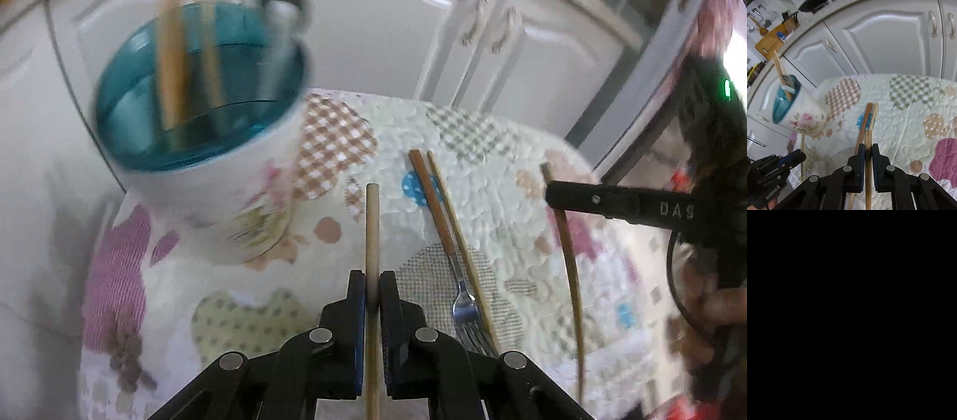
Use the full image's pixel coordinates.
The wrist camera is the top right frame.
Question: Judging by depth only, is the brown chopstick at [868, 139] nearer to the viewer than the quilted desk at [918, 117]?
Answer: yep

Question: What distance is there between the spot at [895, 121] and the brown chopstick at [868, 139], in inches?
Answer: 3.7

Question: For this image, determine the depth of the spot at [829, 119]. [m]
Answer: 0.288

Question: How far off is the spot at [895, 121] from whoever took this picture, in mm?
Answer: 195

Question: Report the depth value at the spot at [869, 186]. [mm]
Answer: 100

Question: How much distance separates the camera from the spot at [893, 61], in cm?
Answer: 45.0

